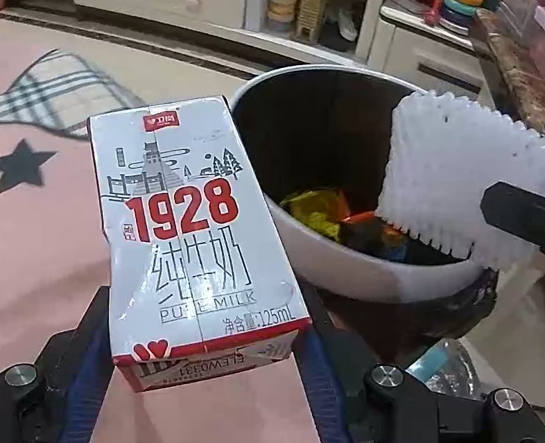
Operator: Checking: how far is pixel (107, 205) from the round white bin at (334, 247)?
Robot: about 4.5 inches
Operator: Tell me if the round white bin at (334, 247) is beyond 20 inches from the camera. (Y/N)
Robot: N
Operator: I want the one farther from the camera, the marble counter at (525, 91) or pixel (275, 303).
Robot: the marble counter at (525, 91)
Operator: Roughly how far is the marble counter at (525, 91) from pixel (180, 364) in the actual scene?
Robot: about 24.6 inches
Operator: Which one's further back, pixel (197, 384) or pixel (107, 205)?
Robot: pixel (197, 384)
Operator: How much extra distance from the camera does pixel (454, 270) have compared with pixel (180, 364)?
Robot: about 4.3 inches
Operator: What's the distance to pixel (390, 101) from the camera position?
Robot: about 13.3 inches
